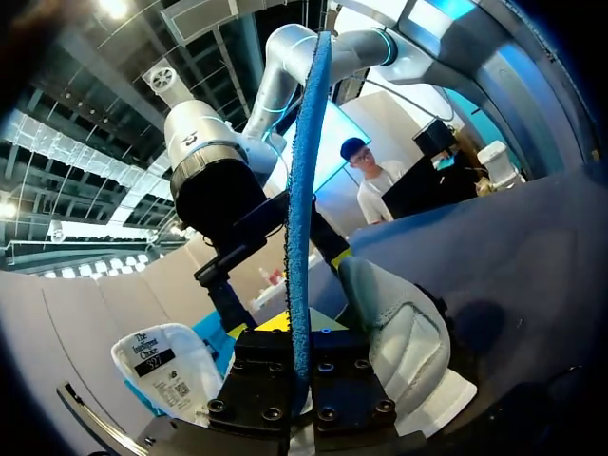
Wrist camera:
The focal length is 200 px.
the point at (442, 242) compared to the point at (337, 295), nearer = The point at (442, 242)
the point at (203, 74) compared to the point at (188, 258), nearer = The point at (188, 258)
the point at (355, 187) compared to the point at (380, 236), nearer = The point at (380, 236)
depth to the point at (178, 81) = 2.94 metres
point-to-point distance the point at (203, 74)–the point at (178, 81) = 0.72 metres
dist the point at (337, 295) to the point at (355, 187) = 1.81 metres
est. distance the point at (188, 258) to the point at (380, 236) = 2.58 metres
